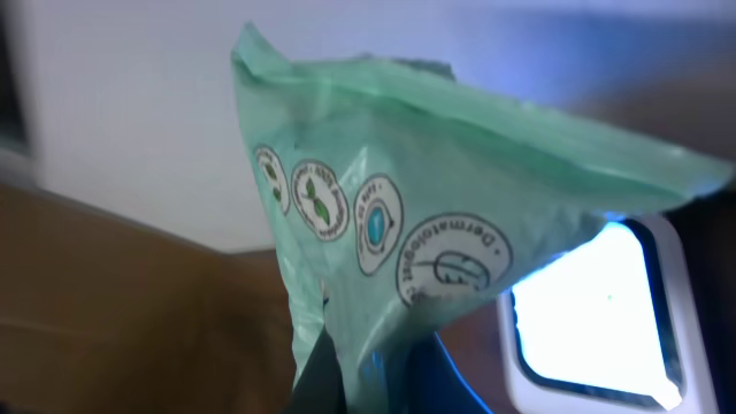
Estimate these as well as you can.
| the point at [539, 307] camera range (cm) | 19 |
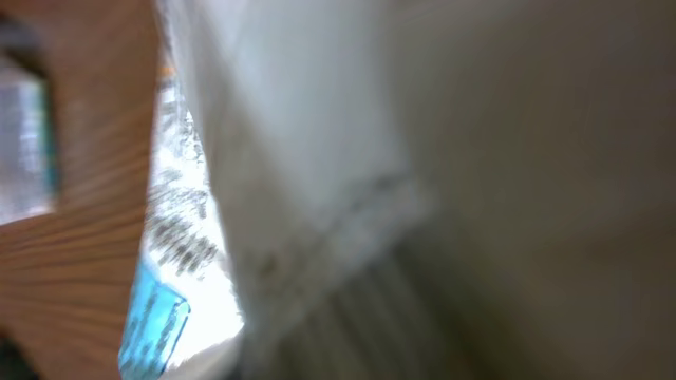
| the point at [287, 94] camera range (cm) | 10 |
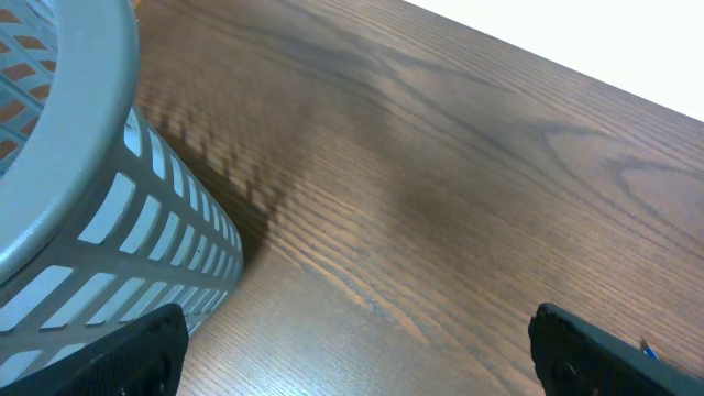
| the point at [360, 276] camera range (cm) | 34 |
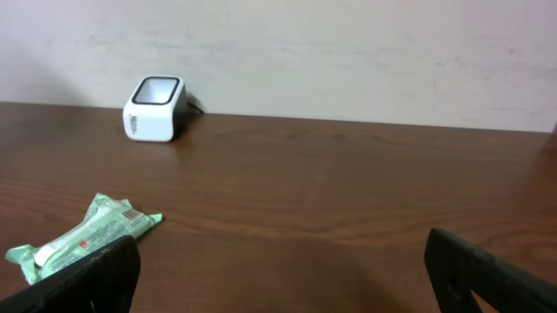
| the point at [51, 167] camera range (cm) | 42 |
